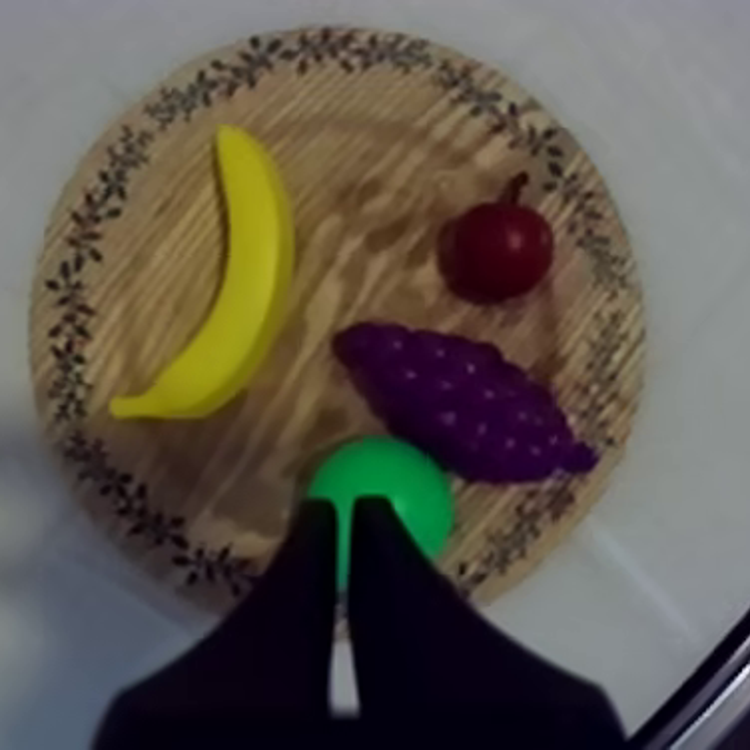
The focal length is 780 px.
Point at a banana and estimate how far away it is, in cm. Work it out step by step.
Pixel: (202, 377)
Endpoints: (174, 418), (275, 162)
Span in pixels = sqrt((275 - 174)**2 + (418 - 162)**2) = 275 px
True span ~ 14.1 cm
Distance from the camera = focal length * true span / span in pixels = 780 * 14.1 / 275 = 40.0 cm
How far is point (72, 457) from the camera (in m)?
0.394
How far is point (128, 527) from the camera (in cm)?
39.5
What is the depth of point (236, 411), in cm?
40.9
